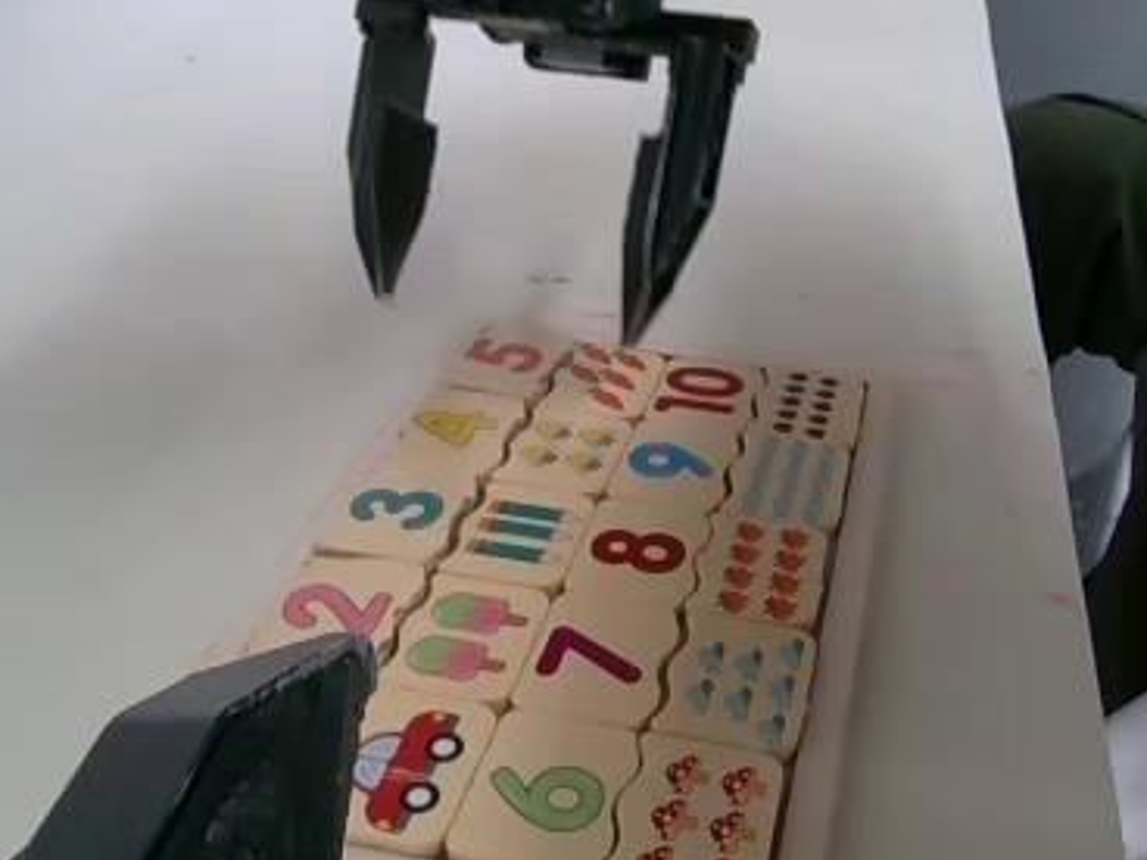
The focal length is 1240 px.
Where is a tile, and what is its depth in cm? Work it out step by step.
Position in the image: (531, 821)
Edges: (479, 775), (611, 821)
Size in pixels = sqrt((611 - 479)^2 + (821 - 775)^2) = 140 px
True size: about 2.6 cm
Distance from the camera = focal length * true size / size in pixels = 1240 * 2.6 / 140 = 23.0 cm
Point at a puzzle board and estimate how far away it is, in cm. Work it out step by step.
Position in the image: (599, 556)
Edges: (268, 600), (848, 687)
Size in pixels = sqrt((848 - 268)^2 + (687 - 600)^2) = 586 px
True size: about 12.4 cm
Distance from the camera = focal length * true size / size in pixels = 1240 * 12.4 / 586 = 26.2 cm
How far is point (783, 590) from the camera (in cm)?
27.2
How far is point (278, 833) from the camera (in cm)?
8.0
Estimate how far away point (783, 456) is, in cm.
31.3
